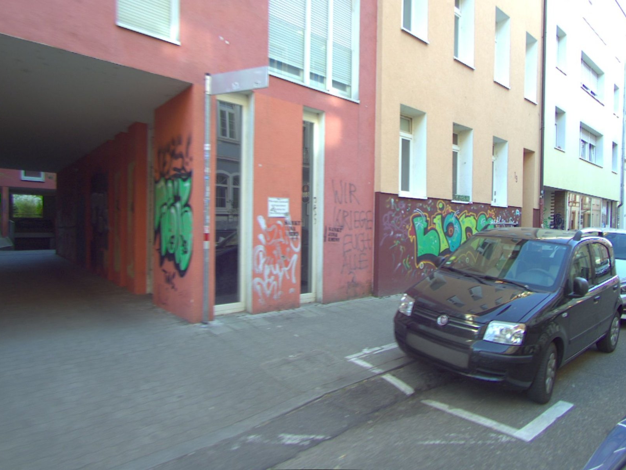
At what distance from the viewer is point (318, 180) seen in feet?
22.6

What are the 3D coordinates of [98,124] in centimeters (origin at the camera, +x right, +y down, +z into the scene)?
(-413, -204, 752)

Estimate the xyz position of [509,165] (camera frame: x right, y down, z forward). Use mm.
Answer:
(5848, -1970, 11410)

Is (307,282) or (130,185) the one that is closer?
(307,282)

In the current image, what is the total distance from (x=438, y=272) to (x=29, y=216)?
33.7m

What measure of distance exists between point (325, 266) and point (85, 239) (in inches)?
298

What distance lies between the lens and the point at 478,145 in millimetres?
9838

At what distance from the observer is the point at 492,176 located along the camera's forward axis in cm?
1032

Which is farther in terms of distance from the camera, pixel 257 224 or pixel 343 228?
pixel 343 228

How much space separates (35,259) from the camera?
12562mm

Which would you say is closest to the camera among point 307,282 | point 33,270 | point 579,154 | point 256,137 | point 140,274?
point 256,137

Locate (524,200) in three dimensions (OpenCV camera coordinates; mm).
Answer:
(6505, -1028, 11811)

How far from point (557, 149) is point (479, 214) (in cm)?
586

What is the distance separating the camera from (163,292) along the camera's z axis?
6.11 metres

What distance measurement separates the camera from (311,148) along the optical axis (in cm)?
696

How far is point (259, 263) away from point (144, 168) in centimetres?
313

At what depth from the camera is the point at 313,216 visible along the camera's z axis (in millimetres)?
6865

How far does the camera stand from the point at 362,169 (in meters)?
7.31

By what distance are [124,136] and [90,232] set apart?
12.1 feet

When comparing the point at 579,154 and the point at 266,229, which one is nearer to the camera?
the point at 266,229

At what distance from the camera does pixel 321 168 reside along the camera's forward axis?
679cm

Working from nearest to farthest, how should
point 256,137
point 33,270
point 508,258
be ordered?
point 508,258 → point 256,137 → point 33,270

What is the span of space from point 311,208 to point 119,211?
412 centimetres
